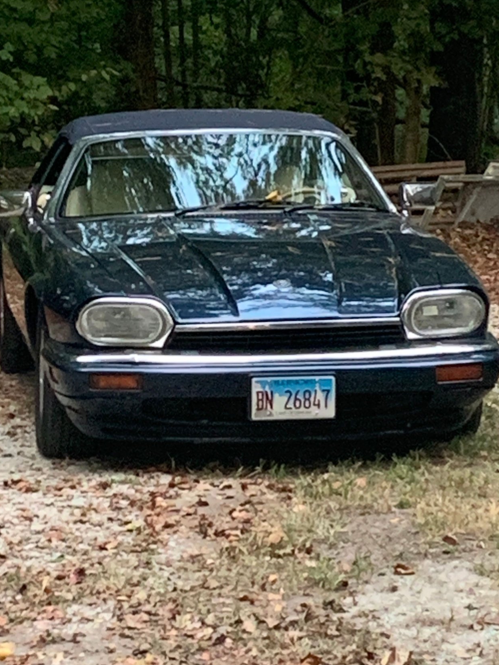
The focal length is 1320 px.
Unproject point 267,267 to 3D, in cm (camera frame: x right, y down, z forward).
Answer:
(7, -27, 552)

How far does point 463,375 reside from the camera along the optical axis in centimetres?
545

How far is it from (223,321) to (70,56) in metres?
9.83

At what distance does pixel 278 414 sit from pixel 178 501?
523 mm

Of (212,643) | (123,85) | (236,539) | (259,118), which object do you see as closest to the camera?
(212,643)

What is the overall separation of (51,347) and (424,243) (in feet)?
5.79

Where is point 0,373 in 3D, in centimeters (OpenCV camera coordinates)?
(-153, 25, 810)

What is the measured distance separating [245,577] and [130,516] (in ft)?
2.80

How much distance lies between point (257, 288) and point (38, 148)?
850 cm

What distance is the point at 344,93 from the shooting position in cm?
1612

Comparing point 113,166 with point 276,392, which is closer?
point 276,392

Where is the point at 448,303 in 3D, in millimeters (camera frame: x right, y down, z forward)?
(827, -121, 5485)

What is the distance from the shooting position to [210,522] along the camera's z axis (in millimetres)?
4916

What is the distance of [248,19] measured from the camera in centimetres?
2467

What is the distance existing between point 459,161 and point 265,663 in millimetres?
14198

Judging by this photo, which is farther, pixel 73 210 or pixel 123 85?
pixel 123 85

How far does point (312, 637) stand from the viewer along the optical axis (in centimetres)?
377

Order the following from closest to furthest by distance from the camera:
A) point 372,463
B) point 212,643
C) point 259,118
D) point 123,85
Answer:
point 212,643 < point 372,463 < point 259,118 < point 123,85

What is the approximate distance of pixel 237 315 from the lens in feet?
17.1

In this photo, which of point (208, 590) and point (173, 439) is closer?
point (208, 590)

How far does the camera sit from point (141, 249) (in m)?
5.71

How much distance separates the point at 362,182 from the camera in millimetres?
6749

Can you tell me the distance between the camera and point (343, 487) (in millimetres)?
5248
